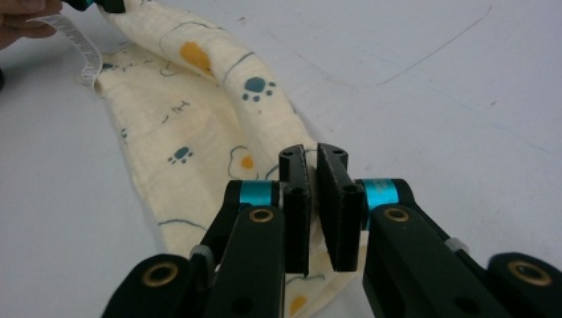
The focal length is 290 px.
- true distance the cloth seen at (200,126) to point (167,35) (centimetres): 7.5
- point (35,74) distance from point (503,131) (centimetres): 42.8
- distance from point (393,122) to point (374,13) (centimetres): 12.2
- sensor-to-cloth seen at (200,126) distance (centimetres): 20.6
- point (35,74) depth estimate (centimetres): 31.4
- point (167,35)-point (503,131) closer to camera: point (503,131)
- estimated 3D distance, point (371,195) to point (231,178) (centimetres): 10.8
